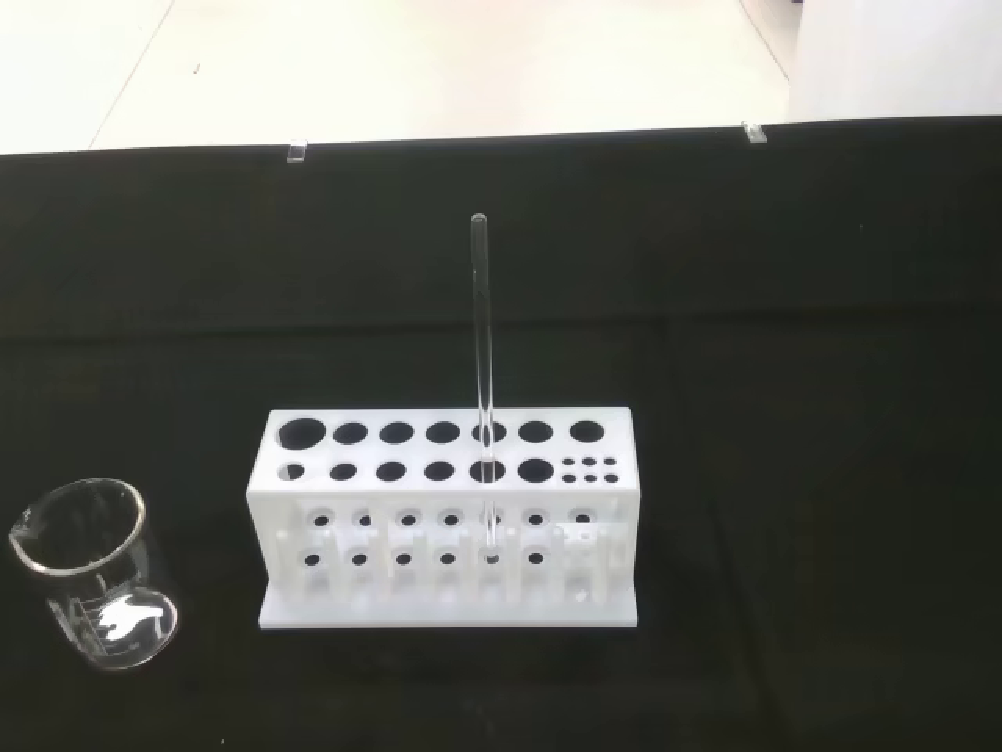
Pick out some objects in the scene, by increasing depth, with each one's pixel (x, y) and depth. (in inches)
- glass stirring rod: [479, 231]; 19.0 in
- clear glass beaker: [86, 544]; 22.0 in
- white test tube rack: [362, 519]; 22.9 in

